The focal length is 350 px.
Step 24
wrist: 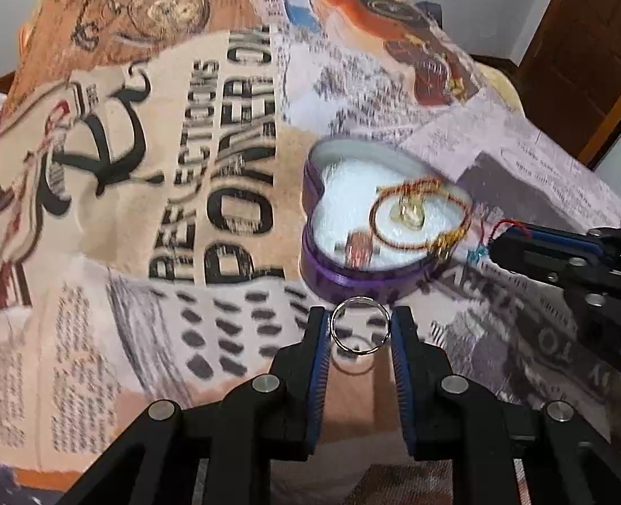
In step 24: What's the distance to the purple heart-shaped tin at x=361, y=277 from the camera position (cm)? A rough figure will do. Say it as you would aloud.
fifteen centimetres

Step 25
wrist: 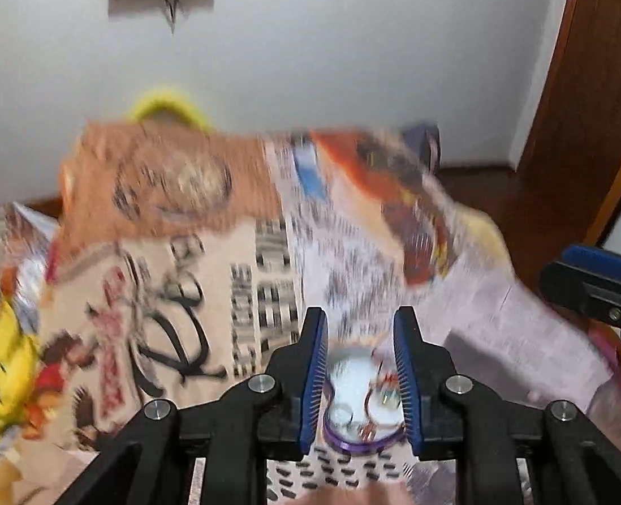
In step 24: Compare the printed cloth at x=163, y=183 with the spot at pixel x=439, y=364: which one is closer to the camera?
the spot at pixel x=439, y=364

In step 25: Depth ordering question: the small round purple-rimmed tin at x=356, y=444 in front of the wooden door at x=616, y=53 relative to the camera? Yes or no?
yes

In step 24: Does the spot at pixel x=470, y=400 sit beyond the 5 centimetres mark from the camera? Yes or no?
yes

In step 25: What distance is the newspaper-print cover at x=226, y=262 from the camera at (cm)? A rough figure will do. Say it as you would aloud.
thirty-nine centimetres

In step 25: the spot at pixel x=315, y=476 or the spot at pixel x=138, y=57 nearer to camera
the spot at pixel x=315, y=476

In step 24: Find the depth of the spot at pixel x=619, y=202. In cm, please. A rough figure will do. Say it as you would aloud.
twenty-five centimetres

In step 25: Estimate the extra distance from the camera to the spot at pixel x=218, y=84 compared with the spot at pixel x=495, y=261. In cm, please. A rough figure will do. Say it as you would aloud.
seventy-one centimetres

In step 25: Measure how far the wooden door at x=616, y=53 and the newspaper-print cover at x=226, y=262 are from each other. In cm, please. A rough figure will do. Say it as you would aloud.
two hundred five centimetres

